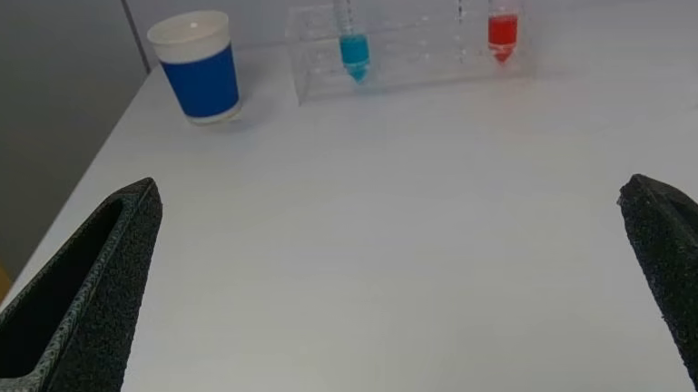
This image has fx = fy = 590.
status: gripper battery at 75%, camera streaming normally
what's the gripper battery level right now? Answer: 75%
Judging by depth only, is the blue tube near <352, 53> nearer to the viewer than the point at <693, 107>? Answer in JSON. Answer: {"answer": false}
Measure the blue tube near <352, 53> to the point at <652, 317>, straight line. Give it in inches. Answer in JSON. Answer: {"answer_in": 15.0}
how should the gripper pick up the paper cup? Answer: grip it gently around the sides and keep it upright so it doesn't get crushed or tip over.
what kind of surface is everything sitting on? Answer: it's all on a smooth, plain white tabletop.
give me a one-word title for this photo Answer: workbench
